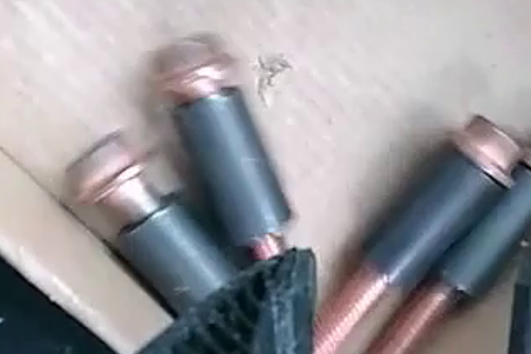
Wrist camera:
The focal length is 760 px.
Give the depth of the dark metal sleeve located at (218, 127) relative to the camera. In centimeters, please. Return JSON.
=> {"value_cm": 17.5}
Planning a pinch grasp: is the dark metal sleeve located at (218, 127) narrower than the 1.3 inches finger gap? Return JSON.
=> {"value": true}
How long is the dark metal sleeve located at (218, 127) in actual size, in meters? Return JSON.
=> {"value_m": 0.034}
